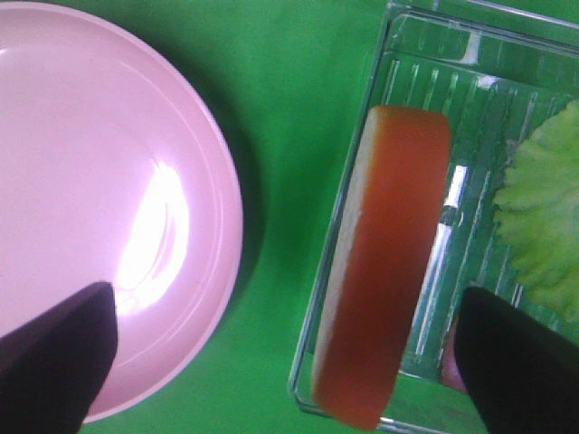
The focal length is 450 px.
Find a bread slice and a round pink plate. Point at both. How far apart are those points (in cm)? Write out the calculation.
Bread slice: pixel (393, 205), depth ≈ 11.9 cm
Round pink plate: pixel (119, 187), depth ≈ 24.2 cm
Difference across the image ≈ 11.8 cm
Depth difference = 24.2 - 11.9 = 12.3 cm
Total distance = √(difference across the image² + depth difference²) = √(11.8² + 12.3²) = 17.0 cm
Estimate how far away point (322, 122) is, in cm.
24.5
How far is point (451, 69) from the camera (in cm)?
24.4
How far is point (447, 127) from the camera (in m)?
0.131
